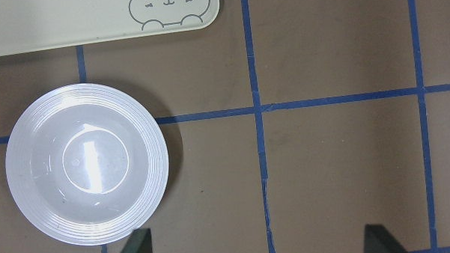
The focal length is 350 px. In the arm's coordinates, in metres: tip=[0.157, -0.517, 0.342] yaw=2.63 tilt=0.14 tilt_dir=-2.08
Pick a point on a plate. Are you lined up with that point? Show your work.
Plate: pixel (87, 164)
Where the gripper would land: (239, 155)
Offset right in the picture ≈ -0.219 m
Offset up in the picture ≈ -0.007 m
Picture right, in the arm's axes = (cos(yaw), sin(yaw)) = (cos(2.63), sin(2.63)) = (-0.872, 0.490)
Picture up, in the arm's axes = (-sin(yaw), cos(yaw)) = (-0.490, -0.872)
Move = offset right · picture right + offset up · picture up = -0.219 · (-0.872, 0.490) + (-0.007) · (-0.490, -0.872) = (0.194, -0.101) m
Goal = tip + move = (0.157, -0.517) + (0.194, -0.101) = (0.351, -0.618) m
Length of the move = √(0.194² + (-0.101)²) = 0.219 m
Lined up (within 0.02 m)? 0.219 ≥ 0.02, so no
